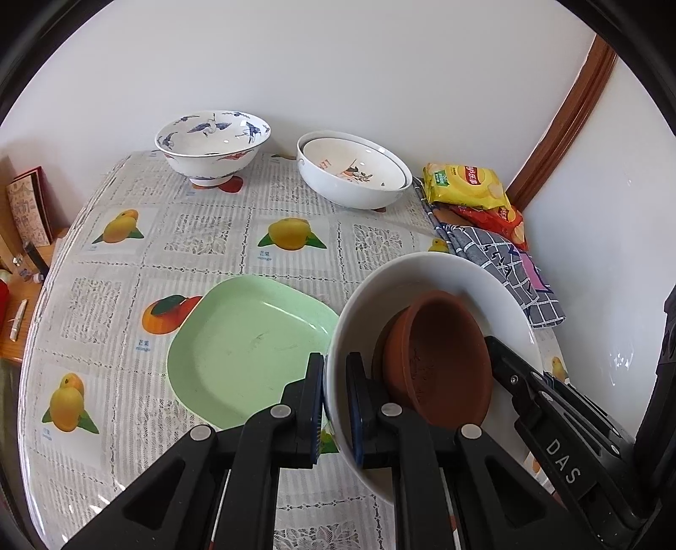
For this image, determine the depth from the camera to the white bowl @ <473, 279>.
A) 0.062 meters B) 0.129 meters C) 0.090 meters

B

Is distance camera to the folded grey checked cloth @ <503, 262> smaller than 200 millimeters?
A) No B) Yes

A

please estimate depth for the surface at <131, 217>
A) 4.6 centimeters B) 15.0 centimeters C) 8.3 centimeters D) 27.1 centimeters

D

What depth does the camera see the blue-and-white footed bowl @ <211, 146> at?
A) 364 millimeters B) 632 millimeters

A

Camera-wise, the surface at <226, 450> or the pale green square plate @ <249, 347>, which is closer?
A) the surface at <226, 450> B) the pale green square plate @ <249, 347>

A

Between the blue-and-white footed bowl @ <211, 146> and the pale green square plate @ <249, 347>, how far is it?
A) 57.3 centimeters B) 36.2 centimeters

B

